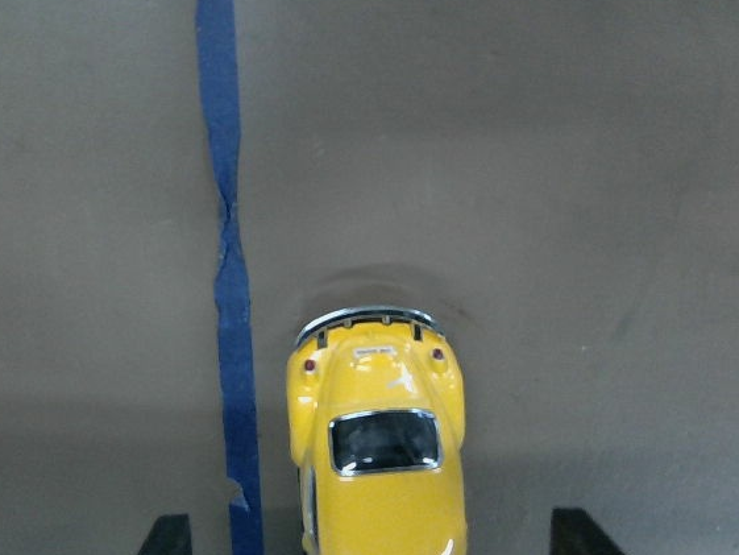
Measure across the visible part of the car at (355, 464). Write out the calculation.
Physical size ≈ 4.2 cm
Opposite edges: (296, 465), (461, 464)
Size in pixels = sqrt((461 - 296)^2 + (465 - 464)^2) = 165 px
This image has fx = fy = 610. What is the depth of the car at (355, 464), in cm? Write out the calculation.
Depth = focal length * physical size / size in pixels = 610 * 4.2 / 165 = 15.5 cm
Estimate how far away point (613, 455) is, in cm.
18.9
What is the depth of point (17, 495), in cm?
18.6
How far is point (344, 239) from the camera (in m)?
0.170
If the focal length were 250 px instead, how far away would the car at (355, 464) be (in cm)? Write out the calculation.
Depth = focal length * physical size / size in pixels = 250 * 4.2 / 165 = 6.4 cm
